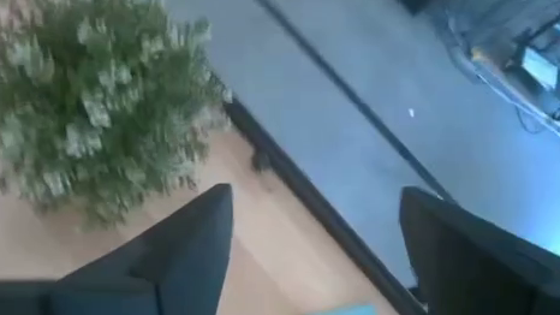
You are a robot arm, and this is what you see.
**What's the depth to the point at (381, 192) in meters?**
approx. 1.73 m

**is the point at (24, 179) more distant from the lens than the point at (367, 75)**
no

**Say the depth of the point at (359, 183). I need it in meters.**
approx. 1.71 m

**camera to the point at (523, 110) distance pls
I need it in meters.**
approx. 2.53 m

**How far do you reckon the point at (381, 192) is from the point at (24, 179) in meters?**
approx. 1.61 m

**what depth is the point at (486, 95) at
I need it in meters.**
approx. 2.42 m

**So how far away from us is the point at (543, 107) in this picture in meters?**
approx. 2.58 m

